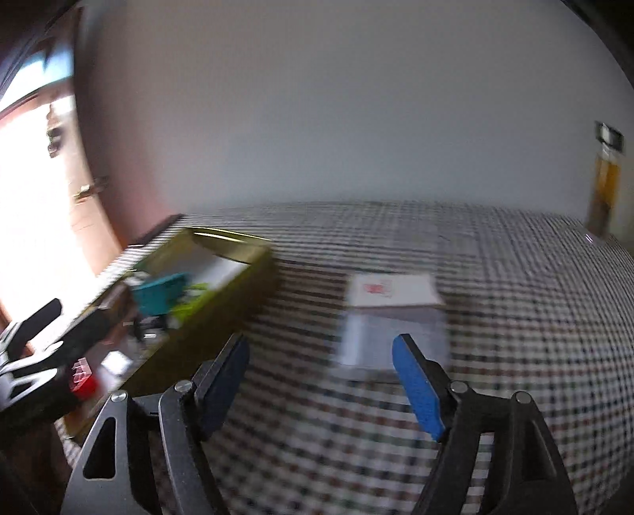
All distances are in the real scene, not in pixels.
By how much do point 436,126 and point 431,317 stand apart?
325mm

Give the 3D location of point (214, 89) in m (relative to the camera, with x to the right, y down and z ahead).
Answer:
(-0.226, -0.393, 0.376)

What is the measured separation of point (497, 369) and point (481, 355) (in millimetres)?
19

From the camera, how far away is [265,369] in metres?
0.179

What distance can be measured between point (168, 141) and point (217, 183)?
212 millimetres

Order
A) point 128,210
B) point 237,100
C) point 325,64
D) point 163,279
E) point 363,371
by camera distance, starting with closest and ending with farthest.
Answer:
point 363,371
point 163,279
point 325,64
point 237,100
point 128,210

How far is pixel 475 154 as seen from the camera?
309mm

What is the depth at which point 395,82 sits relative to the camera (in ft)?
0.942

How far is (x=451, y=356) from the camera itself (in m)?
0.157

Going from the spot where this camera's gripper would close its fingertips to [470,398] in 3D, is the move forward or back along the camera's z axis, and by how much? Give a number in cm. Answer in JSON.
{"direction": "back", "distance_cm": 6.8}

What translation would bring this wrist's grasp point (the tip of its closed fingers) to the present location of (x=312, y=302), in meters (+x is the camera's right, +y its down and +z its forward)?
(-0.007, -0.008, 0.106)

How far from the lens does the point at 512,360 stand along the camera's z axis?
0.447ft

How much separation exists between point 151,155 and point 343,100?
58.6cm

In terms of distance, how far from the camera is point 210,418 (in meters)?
0.063

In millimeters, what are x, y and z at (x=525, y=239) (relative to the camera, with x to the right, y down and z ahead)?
(296, -47, 253)

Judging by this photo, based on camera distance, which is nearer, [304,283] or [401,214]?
[304,283]

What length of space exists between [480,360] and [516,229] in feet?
0.854

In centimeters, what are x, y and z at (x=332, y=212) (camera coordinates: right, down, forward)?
(2.2, -10.2, 40.4)

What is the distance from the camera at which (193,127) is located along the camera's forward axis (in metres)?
0.449

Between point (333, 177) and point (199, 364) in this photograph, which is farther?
point (333, 177)

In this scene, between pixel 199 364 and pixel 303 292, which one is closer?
pixel 199 364

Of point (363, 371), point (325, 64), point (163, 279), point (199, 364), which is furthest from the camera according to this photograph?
point (325, 64)

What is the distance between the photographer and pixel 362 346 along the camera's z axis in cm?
16.2

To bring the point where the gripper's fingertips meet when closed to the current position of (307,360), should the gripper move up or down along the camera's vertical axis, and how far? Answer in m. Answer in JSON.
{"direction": "down", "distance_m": 0.032}

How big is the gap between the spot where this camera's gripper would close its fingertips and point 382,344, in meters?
0.055

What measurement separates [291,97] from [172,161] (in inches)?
15.34

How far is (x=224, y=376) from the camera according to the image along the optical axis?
7.9 centimetres
